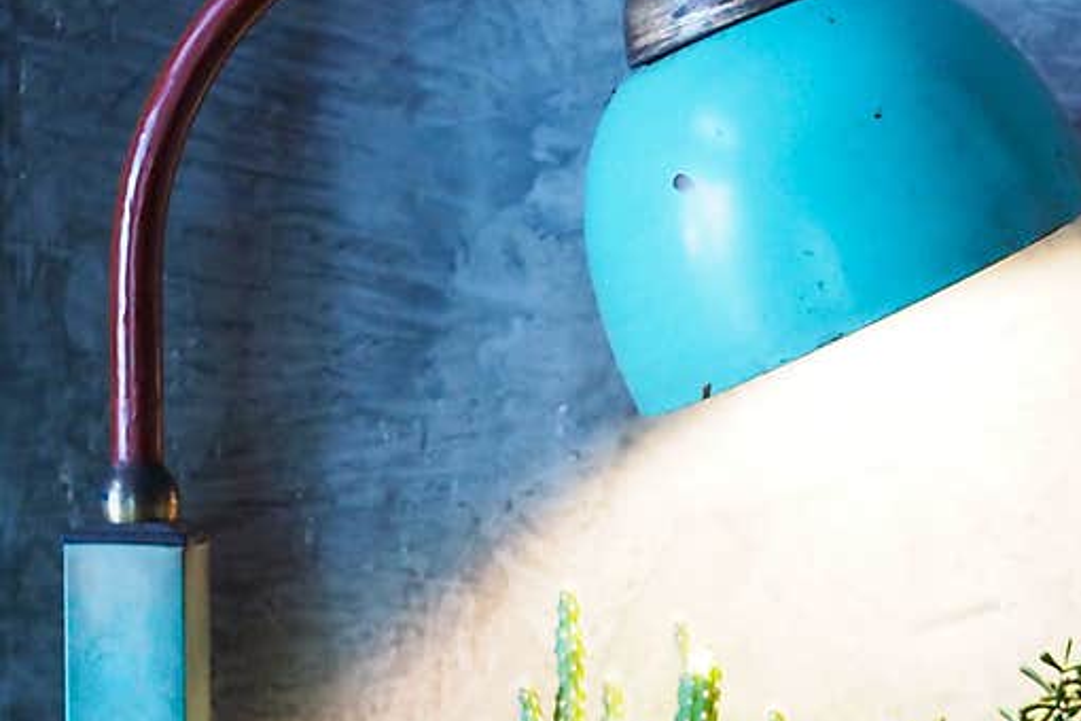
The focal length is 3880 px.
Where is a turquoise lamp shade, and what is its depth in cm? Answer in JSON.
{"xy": [802, 151], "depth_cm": 83.0}
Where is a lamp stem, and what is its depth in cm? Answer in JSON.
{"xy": [236, 18], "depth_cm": 89.6}
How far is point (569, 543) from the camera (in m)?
0.993
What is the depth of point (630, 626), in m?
0.996
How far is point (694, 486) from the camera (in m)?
0.994
